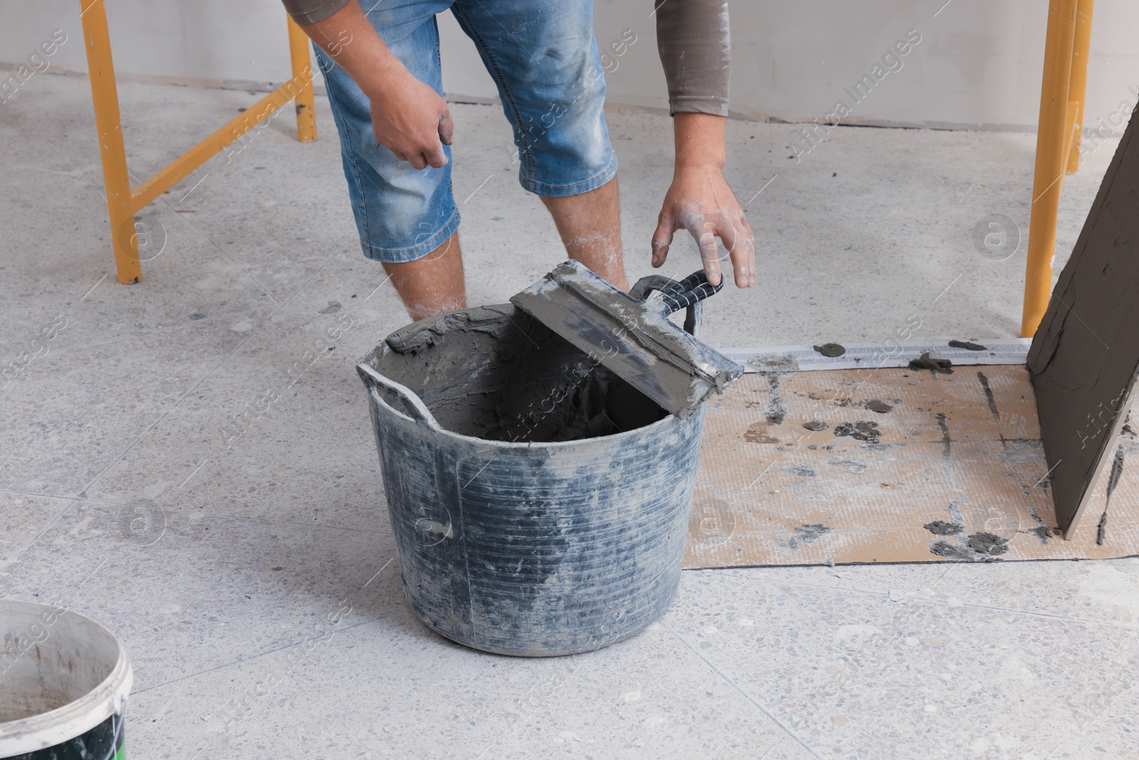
(1) please estimate depth for the notched trowel at <636, 330>
A: 372 centimetres
B: 187 centimetres
Solution: B
(2) How far does the camera sit from the bucket rim at <504, 444>?
A: 176 centimetres
B: 359 centimetres
Solution: A
(3) Okay, and how long is the notched trowel at <636, 330>?
A: 41 centimetres
B: 26 centimetres
C: 67 centimetres
Solution: B
(4) How long is it, the bucket rim at <504, 444>?
A: 27 centimetres
B: 38 centimetres
C: 19 centimetres
D: 55 centimetres
Solution: B
